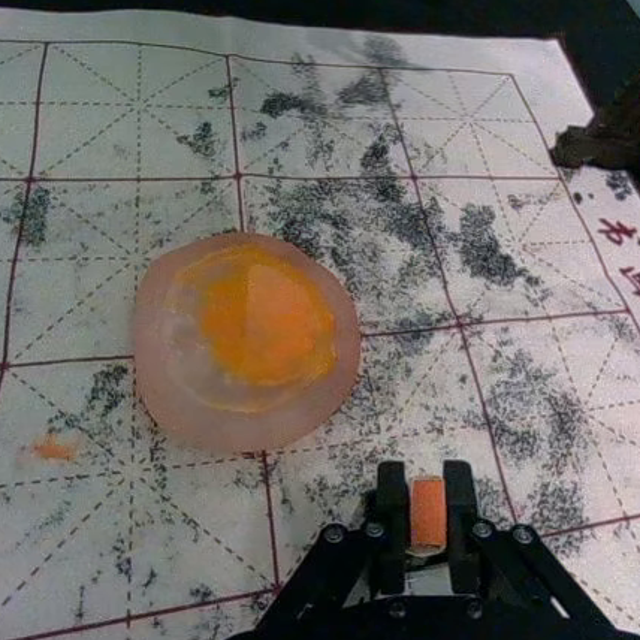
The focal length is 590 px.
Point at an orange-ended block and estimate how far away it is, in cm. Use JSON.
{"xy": [426, 503], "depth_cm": 15.4}
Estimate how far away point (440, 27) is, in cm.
43.2
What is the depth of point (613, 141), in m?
0.364
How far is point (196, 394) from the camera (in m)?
0.234
